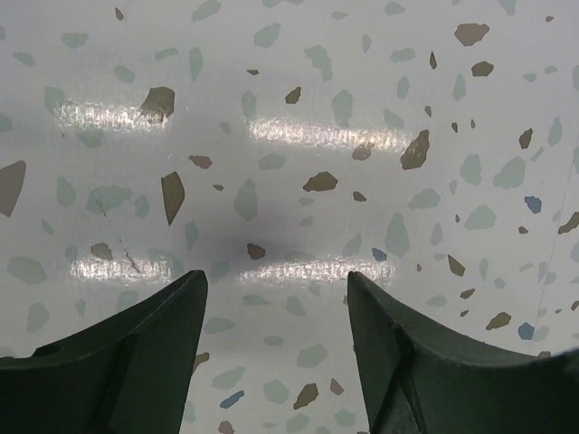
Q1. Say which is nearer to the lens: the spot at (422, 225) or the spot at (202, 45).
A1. the spot at (202, 45)

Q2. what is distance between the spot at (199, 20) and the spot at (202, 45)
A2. 11 mm

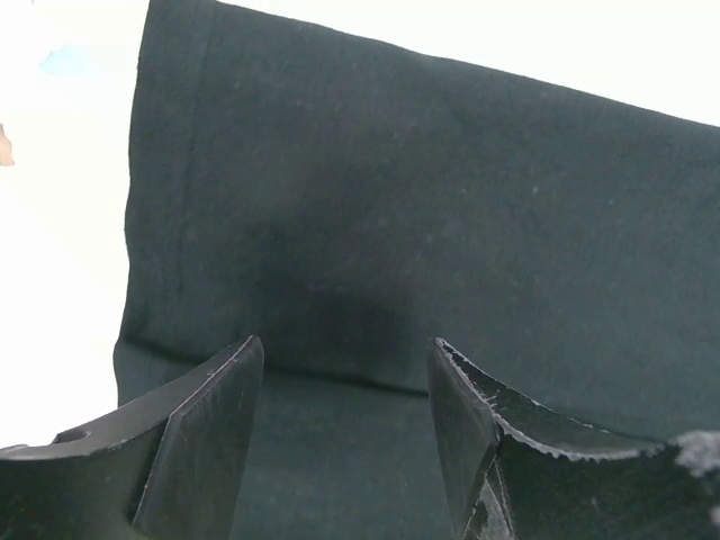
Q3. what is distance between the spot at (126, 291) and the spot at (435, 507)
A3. 158 mm

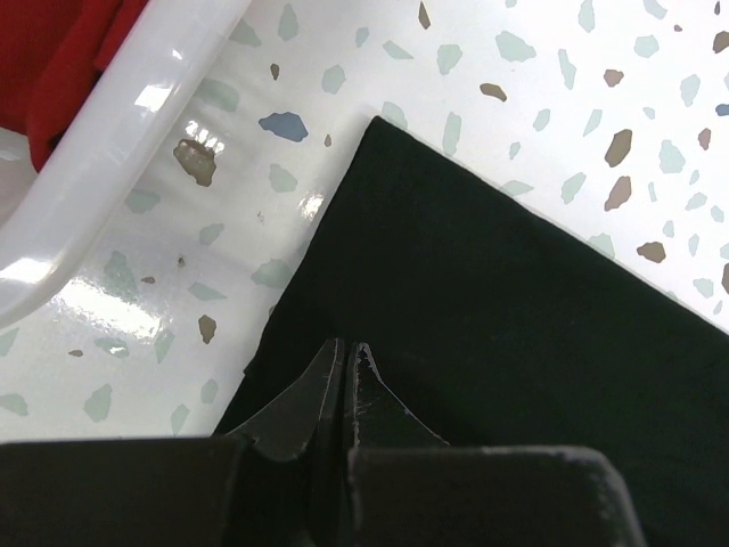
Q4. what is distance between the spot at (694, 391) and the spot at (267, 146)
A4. 269 mm

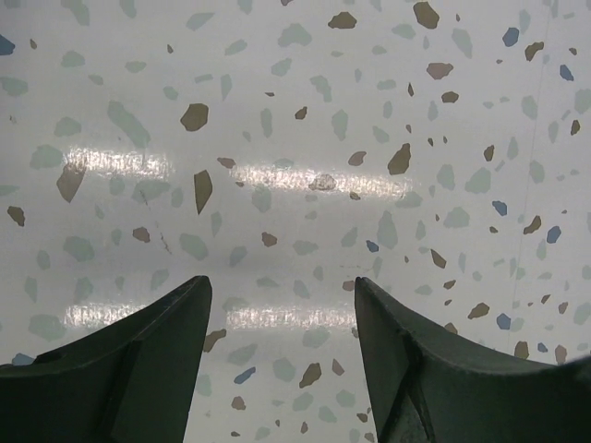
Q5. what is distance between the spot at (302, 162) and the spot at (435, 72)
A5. 117 mm

